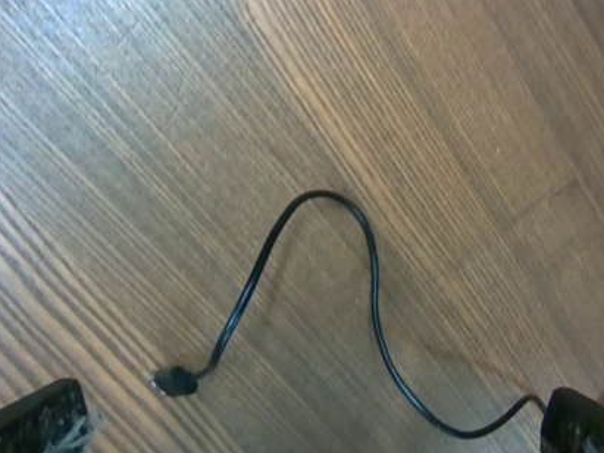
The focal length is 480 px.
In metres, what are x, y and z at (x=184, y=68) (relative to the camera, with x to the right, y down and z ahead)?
(-0.050, -0.067, 0.207)

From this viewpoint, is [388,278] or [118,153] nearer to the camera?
[118,153]

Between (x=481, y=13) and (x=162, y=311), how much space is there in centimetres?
20.5

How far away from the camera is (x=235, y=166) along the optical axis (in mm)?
216

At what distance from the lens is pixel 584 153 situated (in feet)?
0.810

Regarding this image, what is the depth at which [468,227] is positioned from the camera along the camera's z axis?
0.791 ft

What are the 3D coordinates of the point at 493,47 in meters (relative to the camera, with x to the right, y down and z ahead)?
(0.093, -0.087, 0.230)

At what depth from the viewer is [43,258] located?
0.208 metres

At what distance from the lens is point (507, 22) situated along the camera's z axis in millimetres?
229

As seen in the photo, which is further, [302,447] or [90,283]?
[302,447]

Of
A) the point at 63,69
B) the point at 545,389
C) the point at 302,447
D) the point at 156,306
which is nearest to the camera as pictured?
the point at 63,69

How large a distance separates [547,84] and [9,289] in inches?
10.64

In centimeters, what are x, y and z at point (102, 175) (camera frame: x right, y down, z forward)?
(-8.5, -2.2, 20.7)

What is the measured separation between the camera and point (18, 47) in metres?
0.195

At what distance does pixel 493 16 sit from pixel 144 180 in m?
0.180

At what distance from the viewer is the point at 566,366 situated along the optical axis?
0.869ft

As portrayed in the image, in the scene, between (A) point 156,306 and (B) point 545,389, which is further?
(B) point 545,389

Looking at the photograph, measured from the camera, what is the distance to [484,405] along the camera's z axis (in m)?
0.258

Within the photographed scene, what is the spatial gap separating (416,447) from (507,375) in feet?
0.212

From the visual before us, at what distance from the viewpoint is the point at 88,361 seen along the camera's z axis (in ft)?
0.714

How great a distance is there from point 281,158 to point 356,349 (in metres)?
0.102

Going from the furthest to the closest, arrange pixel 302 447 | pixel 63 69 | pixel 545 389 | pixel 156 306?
pixel 545 389
pixel 302 447
pixel 156 306
pixel 63 69

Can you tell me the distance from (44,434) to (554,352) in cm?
26.3
